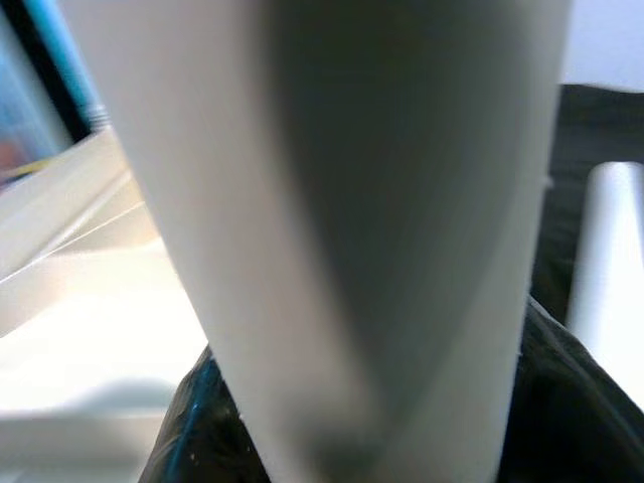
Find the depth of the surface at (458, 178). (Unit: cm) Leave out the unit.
5.0
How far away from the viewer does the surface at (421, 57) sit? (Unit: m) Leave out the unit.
0.043
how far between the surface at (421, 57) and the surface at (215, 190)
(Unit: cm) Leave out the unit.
2.8
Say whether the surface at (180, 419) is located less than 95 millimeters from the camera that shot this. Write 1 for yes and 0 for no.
1
